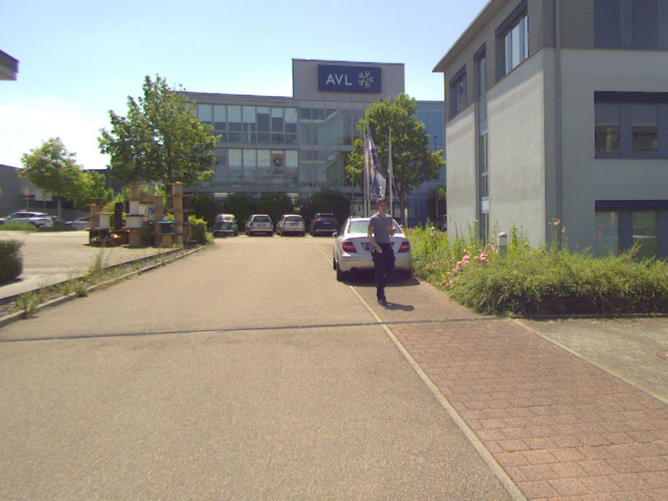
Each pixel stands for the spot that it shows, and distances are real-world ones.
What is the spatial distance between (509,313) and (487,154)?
15689 millimetres

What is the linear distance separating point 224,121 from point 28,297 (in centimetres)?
4123

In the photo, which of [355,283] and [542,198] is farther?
[542,198]

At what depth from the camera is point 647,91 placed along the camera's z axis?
16.1 m

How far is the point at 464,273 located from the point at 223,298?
4.39 meters

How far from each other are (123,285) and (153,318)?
478 centimetres

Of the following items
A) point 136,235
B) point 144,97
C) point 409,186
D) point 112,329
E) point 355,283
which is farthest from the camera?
point 409,186

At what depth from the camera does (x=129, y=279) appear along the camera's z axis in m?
14.3

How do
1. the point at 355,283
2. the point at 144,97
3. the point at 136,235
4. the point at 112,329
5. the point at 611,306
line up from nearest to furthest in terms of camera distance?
the point at 112,329
the point at 611,306
the point at 355,283
the point at 136,235
the point at 144,97

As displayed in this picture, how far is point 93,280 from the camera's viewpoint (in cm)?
1293

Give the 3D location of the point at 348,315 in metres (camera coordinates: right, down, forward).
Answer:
(0.23, 0.94, 8.54)

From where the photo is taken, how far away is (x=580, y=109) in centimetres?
1611

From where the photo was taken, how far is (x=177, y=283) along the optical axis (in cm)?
1330

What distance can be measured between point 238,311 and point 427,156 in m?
35.3

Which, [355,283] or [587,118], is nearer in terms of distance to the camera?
[355,283]

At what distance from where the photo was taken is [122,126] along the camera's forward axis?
37141mm

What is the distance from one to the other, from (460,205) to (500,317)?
1946 centimetres

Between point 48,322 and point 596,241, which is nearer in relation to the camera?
point 48,322

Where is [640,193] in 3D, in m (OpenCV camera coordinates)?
(9.30, -1.64, 16.29)

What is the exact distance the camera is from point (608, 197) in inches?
641

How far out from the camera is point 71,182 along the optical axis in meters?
45.0

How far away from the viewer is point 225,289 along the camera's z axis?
470 inches

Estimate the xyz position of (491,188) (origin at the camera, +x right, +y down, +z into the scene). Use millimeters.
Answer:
(6213, -2361, 21705)
